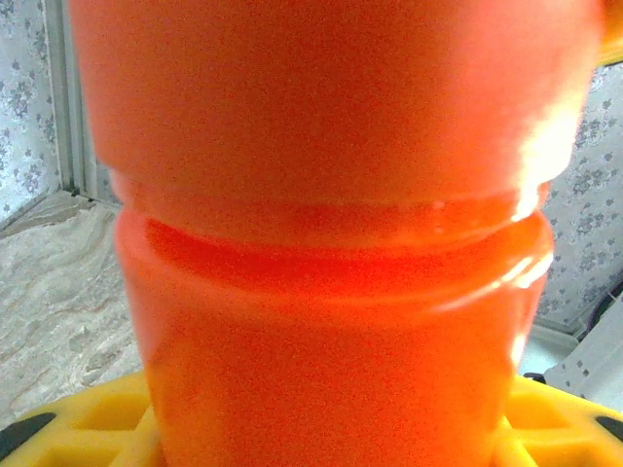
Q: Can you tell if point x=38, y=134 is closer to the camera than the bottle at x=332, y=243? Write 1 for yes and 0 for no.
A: 0
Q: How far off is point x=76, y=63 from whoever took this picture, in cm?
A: Roughly 56.6 centimeters from the viewpoint.
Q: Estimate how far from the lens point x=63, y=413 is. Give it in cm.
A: Looks like 6.4 centimeters.
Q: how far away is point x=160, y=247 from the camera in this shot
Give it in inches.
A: 2.0 inches.
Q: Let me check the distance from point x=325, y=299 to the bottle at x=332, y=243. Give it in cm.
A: Close to 0.7 centimeters.
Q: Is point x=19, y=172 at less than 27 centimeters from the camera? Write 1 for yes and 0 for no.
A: 0
